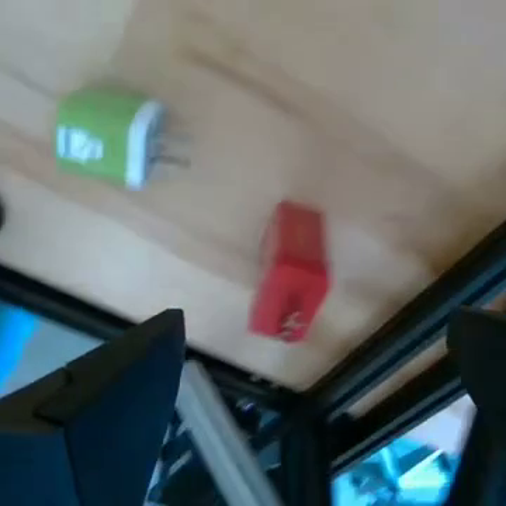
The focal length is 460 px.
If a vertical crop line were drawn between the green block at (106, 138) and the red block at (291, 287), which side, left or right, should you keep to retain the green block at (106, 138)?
left

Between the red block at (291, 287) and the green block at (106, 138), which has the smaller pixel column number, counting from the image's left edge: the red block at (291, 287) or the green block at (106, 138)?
the green block

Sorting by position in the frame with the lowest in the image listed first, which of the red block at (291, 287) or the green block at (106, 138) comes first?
the red block

